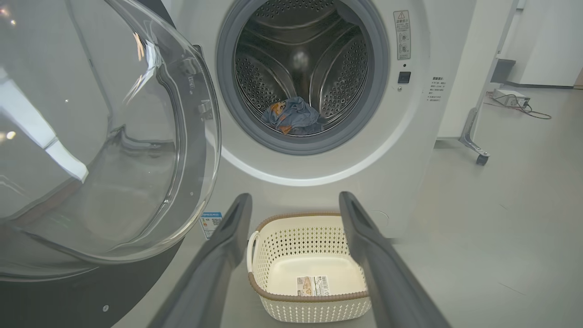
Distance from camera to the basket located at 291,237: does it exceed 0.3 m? Yes.
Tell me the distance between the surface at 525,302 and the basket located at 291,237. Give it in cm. 57.0 cm.
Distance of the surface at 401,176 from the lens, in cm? 50.4 cm.
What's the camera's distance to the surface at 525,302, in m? 0.483 m.
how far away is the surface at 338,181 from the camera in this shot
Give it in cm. 52.3 cm.
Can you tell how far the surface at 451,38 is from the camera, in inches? 14.2 in.
